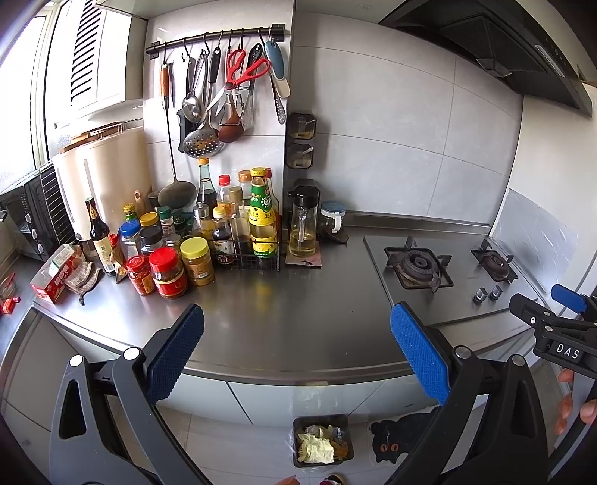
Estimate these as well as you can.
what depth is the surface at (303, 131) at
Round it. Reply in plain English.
The picture puts the surface at (303, 131) at a depth of 60 centimeters.
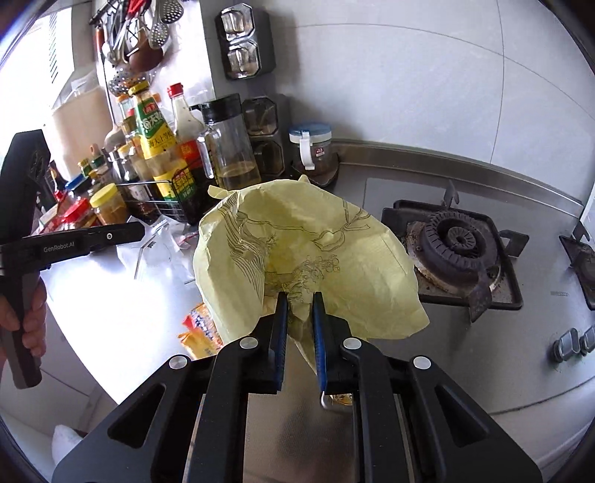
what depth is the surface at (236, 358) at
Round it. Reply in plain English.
The picture puts the surface at (236, 358) at a depth of 7 centimeters.
